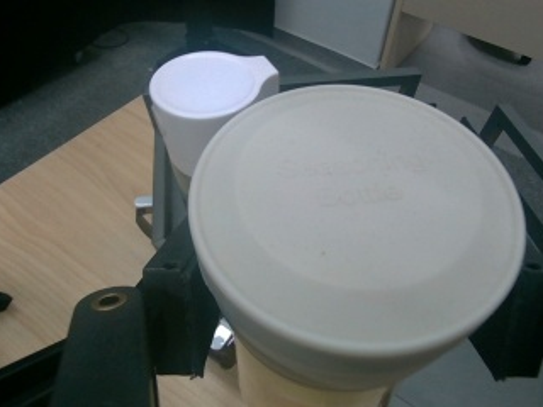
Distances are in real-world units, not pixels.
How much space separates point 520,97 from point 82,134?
178.2 centimetres

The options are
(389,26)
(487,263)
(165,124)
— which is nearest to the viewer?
(487,263)

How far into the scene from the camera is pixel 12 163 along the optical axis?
1.31 metres

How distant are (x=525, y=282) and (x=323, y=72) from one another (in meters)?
1.74

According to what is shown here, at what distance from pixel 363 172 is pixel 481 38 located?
159.6cm

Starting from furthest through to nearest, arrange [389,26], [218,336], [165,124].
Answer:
1. [389,26]
2. [218,336]
3. [165,124]

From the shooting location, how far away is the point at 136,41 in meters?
1.80

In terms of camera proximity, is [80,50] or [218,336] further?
[80,50]

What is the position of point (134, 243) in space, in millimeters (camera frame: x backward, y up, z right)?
(-416, -44, -148)

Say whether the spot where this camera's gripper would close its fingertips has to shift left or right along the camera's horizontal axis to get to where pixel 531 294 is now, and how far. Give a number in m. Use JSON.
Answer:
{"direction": "right", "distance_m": 0.032}

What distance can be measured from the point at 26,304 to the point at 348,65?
1632 mm

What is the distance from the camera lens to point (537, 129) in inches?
56.85

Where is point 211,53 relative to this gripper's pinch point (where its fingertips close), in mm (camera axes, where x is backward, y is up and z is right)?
(-95, 90, -50)

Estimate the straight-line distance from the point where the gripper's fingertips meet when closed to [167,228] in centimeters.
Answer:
18.5

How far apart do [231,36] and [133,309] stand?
1.99 metres

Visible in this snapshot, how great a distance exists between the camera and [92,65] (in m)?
1.68

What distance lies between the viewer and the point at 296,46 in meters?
1.81

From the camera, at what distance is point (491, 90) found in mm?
1611

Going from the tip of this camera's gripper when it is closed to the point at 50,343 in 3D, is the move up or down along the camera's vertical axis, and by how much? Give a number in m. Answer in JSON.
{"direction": "down", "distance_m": 0.122}

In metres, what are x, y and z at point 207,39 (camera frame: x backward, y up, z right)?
(-1.564, 0.685, -0.262)

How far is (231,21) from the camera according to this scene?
1.55 metres

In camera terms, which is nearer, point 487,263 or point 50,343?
point 487,263

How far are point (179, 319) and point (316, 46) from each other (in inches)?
75.07

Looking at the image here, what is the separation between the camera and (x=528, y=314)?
6.8 centimetres

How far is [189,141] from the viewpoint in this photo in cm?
18.9

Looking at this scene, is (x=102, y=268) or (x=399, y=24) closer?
(x=102, y=268)

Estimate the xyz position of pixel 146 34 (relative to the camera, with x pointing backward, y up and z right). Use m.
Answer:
(-1.838, 0.821, -0.602)
